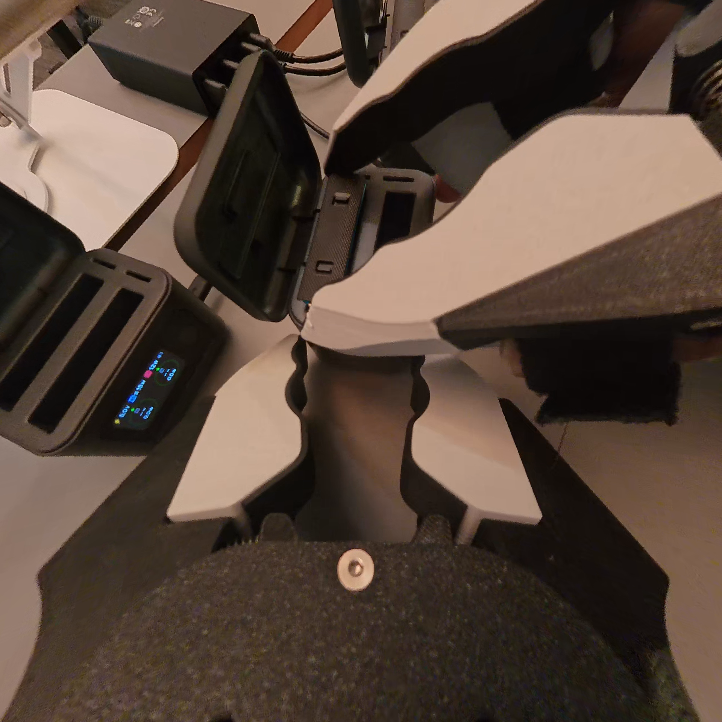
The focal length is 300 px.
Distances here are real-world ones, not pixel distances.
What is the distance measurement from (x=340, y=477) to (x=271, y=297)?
0.083 m

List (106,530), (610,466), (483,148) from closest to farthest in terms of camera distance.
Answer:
1. (106,530)
2. (483,148)
3. (610,466)

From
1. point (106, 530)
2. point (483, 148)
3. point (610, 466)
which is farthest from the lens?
point (610, 466)

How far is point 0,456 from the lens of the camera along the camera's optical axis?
152mm

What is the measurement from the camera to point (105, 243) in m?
0.185

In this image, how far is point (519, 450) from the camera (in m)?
0.075

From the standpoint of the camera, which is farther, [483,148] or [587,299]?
[483,148]

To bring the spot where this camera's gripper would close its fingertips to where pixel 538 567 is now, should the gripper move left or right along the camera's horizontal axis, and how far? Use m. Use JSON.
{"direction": "right", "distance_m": 0.032}

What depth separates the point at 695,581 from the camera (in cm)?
11.5

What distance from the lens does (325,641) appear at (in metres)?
0.042

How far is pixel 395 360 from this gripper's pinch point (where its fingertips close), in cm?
2.0

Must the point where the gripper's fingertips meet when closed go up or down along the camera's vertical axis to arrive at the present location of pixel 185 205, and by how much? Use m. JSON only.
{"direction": "up", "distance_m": 0.029}

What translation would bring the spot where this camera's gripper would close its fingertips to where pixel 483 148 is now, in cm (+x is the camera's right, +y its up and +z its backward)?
(4.3, 6.3, 4.0)

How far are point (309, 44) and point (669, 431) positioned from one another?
13.35 inches

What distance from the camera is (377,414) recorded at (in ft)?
0.472

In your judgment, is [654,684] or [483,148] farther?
[483,148]

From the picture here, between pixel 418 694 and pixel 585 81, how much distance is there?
5.19 inches

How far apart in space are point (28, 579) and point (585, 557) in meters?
0.212

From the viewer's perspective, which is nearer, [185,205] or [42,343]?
[185,205]

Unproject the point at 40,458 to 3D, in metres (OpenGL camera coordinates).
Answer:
(-0.159, -0.048, -0.150)

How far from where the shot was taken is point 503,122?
95 millimetres

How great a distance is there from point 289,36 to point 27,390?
0.993 ft

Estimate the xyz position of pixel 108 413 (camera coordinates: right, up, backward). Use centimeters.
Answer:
(-9.2, -1.9, -11.1)

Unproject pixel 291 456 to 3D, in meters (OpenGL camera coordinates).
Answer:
(-0.016, -0.023, -0.072)

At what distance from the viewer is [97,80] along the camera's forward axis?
0.240 meters

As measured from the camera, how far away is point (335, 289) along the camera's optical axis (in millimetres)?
81

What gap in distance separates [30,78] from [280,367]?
0.218 m
